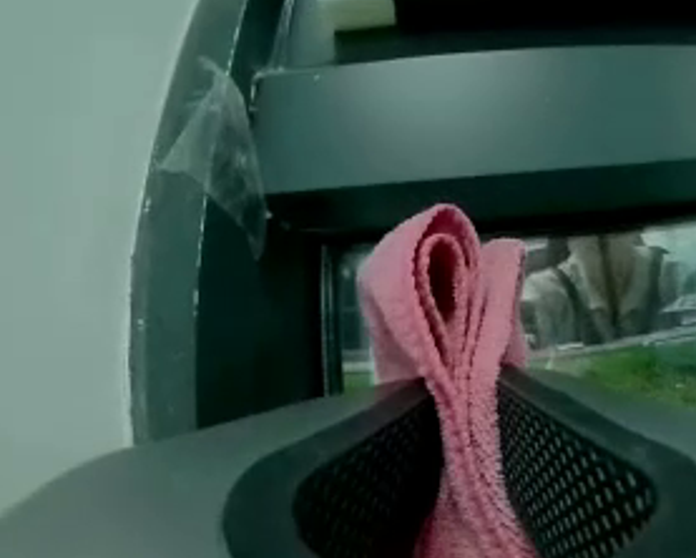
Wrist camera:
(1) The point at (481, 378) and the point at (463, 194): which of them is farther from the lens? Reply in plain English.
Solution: The point at (463, 194), it's more distant.
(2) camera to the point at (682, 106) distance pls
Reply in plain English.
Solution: I'd say 9.6 cm.
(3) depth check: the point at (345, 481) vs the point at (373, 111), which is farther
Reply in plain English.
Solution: The point at (373, 111) is further away.
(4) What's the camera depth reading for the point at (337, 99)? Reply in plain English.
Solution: It's roughly 13.9 cm from the lens.
